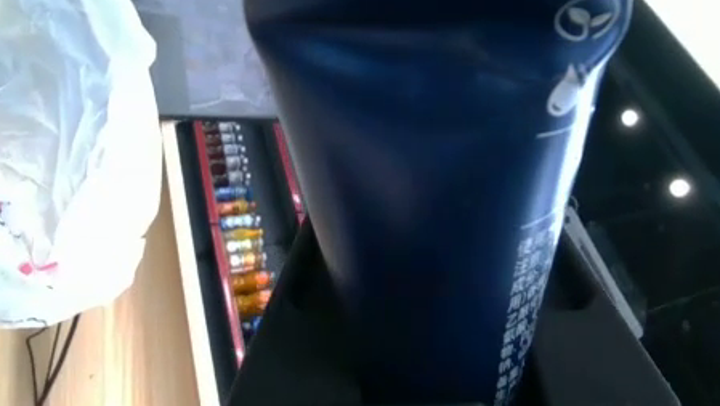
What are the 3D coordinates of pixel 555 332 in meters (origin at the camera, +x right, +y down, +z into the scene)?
(0.028, 0.019, 0.075)

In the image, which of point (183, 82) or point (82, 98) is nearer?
point (82, 98)

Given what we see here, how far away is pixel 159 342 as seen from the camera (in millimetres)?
681

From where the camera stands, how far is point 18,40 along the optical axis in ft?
1.57

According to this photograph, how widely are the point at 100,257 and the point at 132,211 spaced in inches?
2.24

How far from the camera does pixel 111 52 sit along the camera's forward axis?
0.50m

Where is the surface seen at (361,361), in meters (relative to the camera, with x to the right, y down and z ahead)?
(0.000, 0.021, 0.071)

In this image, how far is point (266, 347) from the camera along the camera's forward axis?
3.01 inches

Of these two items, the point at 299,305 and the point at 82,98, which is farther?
the point at 82,98

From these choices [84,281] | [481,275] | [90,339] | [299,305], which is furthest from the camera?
[90,339]

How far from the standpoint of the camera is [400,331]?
0.214 ft

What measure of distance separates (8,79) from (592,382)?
0.56 m

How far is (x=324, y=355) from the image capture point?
75mm

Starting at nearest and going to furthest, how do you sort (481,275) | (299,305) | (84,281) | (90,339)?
(481,275) → (299,305) → (84,281) → (90,339)

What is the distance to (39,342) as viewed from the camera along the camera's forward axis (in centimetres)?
60.0

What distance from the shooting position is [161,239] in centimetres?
75.6

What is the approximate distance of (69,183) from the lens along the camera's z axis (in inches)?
20.67

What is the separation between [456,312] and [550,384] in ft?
0.06

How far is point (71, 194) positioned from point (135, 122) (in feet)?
0.30

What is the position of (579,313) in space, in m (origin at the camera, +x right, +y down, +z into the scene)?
(0.033, 0.017, 0.079)

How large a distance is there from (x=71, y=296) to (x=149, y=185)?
0.14 m

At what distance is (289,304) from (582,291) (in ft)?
0.15

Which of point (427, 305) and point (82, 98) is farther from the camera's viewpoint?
point (82, 98)
